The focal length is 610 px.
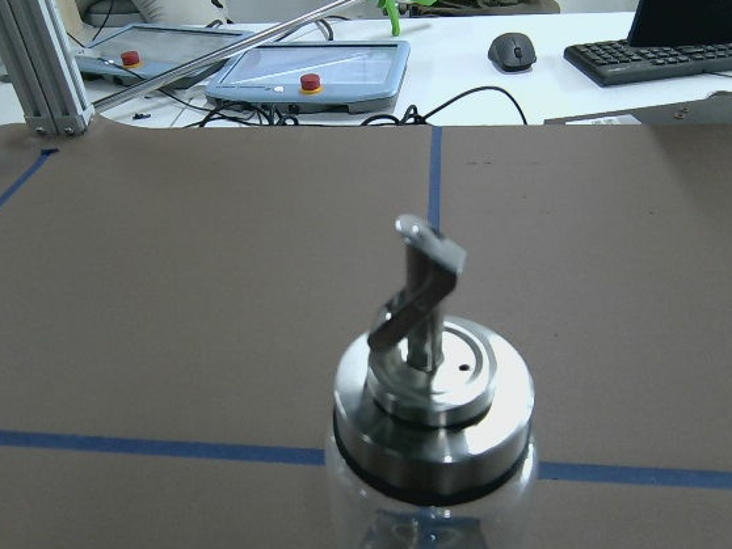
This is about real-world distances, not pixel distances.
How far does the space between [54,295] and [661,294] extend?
43.5cm

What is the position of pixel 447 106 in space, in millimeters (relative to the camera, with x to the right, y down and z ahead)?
(120, -247, 896)

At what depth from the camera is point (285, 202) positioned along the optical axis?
0.530 m

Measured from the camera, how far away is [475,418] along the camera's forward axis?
144 millimetres

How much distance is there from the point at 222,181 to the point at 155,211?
0.069 meters

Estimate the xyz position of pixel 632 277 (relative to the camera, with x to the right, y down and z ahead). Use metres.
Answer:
(0.189, 0.002, 0.436)

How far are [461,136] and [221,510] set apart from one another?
433 millimetres

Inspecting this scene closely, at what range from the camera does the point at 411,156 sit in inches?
23.02

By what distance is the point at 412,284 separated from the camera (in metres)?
0.134

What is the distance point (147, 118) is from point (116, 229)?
47.6cm

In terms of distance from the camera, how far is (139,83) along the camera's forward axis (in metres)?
0.926

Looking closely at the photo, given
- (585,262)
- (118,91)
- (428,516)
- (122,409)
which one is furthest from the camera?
(118,91)

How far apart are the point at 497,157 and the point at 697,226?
7.08 inches

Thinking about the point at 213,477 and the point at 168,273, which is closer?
the point at 213,477

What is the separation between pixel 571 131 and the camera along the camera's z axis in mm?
608

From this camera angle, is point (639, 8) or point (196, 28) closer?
point (639, 8)

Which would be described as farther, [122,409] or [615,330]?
[615,330]

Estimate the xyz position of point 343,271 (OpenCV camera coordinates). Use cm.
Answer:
(-1.7, -0.2, 45.4)

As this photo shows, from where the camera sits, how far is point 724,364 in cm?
37.1

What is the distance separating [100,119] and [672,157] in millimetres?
574

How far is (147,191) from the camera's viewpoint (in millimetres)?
553

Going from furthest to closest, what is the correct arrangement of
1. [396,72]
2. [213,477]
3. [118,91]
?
[118,91] > [396,72] > [213,477]

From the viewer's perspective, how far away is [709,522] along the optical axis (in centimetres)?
29.6
